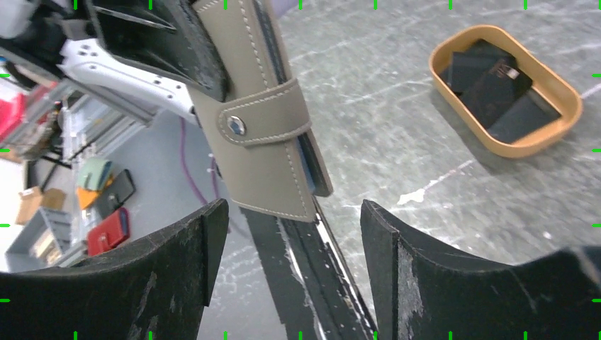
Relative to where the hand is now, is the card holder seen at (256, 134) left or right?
Left
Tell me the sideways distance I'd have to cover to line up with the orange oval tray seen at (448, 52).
Right by 0.211 m
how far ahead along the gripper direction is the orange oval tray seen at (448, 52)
0.332 m
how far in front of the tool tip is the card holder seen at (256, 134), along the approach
0.017 m
